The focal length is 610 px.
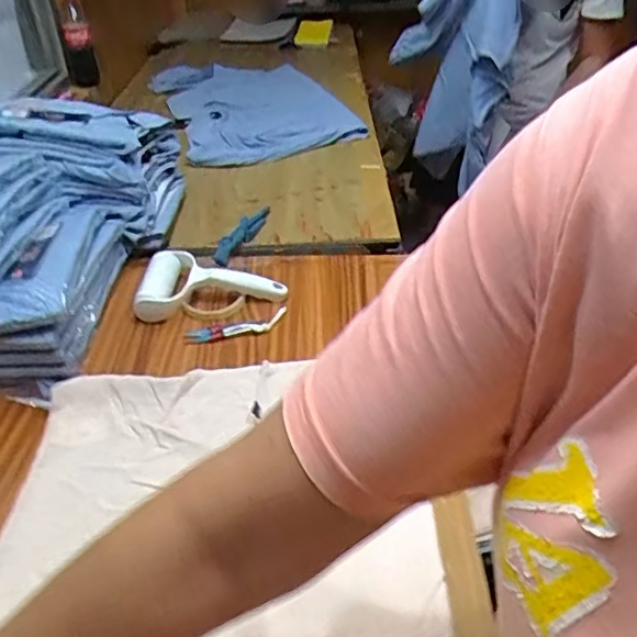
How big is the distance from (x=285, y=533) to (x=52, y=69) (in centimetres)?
127.7

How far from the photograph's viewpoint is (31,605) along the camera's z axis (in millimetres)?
303

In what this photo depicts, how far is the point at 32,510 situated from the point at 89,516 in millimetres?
58

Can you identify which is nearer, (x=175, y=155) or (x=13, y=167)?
(x=13, y=167)

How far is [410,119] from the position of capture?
2140mm

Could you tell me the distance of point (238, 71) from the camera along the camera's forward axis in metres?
1.668

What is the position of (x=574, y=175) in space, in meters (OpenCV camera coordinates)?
(0.087, -0.049, 0.208)

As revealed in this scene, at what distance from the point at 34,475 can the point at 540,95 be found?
1.416m

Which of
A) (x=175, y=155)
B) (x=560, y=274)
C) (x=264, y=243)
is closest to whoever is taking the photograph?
(x=560, y=274)

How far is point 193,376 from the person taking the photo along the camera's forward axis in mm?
701

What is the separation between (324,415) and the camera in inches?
10.20

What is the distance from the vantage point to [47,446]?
2.063 ft

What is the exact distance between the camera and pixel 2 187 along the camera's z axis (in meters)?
0.724

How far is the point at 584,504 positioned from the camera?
0.213 m

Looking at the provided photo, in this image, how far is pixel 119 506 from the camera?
579mm

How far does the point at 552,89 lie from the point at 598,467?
153.1 cm

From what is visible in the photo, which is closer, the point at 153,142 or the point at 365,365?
the point at 365,365

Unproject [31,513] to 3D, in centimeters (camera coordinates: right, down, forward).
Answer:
(-26.8, 18.2, 57.1)

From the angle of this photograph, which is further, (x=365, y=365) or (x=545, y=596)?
(x=365, y=365)

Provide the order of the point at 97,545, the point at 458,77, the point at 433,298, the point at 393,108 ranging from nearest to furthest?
the point at 433,298 < the point at 97,545 < the point at 458,77 < the point at 393,108

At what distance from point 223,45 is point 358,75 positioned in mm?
396

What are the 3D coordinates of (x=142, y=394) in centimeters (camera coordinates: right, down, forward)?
(-19.6, 8.5, 68.1)

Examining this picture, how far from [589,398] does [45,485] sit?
1.768 ft
